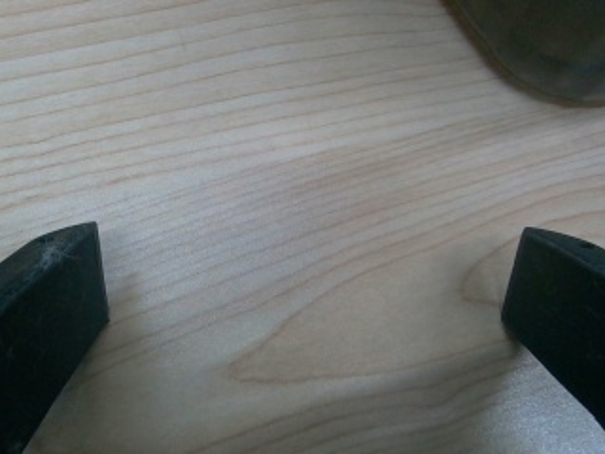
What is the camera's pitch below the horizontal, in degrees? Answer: 65 deg
